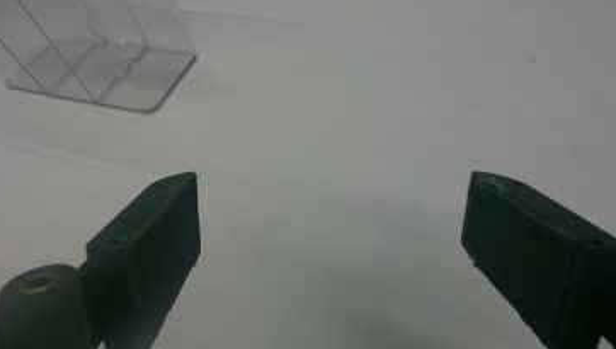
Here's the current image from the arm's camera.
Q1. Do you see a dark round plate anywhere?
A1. nope

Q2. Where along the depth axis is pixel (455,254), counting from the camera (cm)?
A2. 15.0

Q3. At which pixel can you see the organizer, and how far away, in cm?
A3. (80,45), 18.4 centimetres

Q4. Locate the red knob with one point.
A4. not visible

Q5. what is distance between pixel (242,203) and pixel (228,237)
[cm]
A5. 1.8

